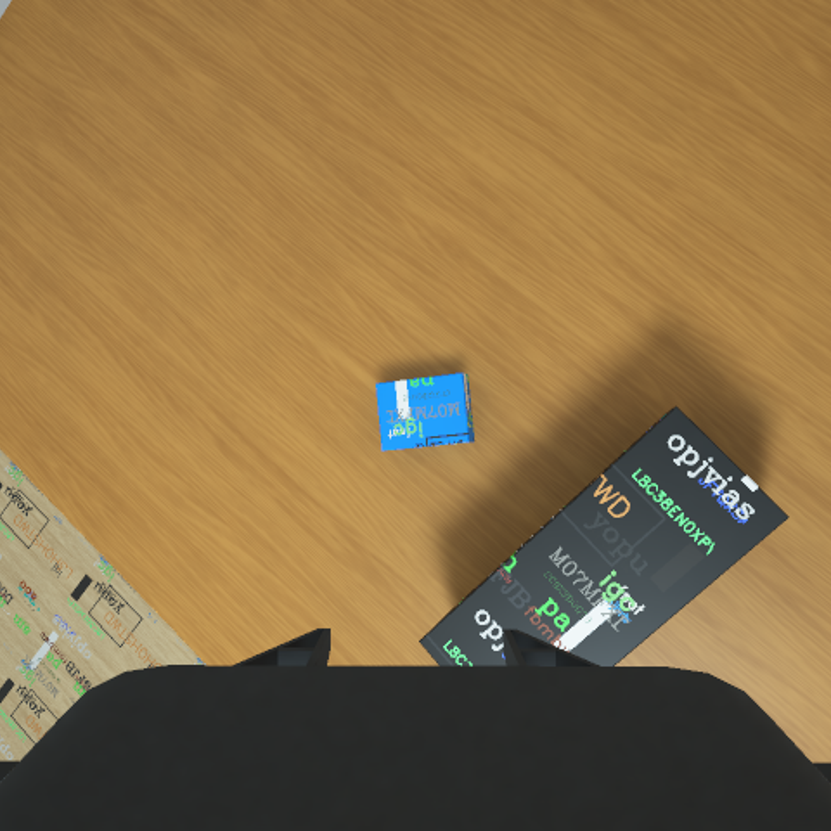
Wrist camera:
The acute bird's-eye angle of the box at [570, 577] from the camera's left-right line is 43 degrees.
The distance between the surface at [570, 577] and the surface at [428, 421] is 15 cm.
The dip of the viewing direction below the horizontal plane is 74 degrees.
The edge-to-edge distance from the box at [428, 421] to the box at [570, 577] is 8 cm.
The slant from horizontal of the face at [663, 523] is 0 degrees.
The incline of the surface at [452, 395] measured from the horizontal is 0 degrees.
